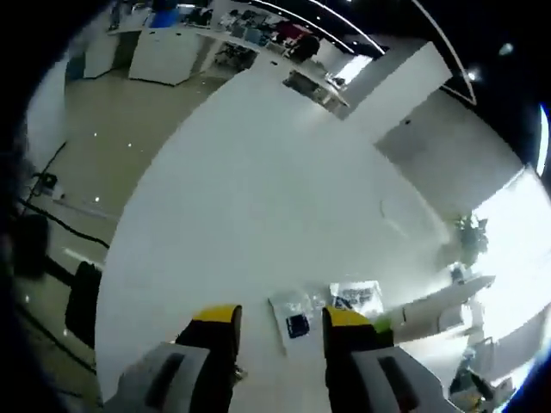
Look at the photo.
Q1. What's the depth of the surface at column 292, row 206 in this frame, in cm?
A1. Around 24 cm.

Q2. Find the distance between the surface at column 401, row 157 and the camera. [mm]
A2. Close to 2467 mm.

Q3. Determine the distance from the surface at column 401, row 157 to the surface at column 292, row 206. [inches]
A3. ~126 in

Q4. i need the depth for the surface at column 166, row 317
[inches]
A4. Around 4 in.

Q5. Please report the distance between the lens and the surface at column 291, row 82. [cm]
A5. 228 cm.

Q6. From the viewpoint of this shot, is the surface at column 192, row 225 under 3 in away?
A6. No.

